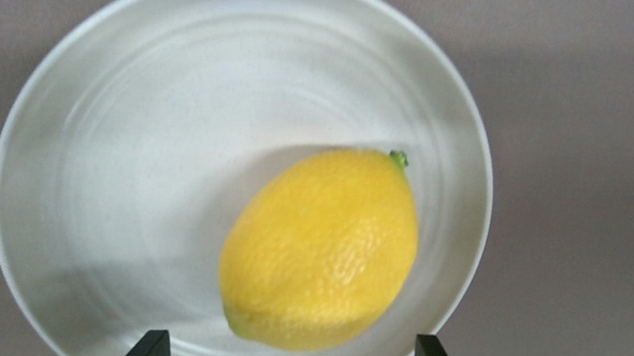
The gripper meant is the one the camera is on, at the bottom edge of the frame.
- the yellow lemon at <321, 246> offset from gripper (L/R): right by 1.1 cm
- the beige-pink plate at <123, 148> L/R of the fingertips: left
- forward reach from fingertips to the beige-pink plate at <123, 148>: 0.7 cm
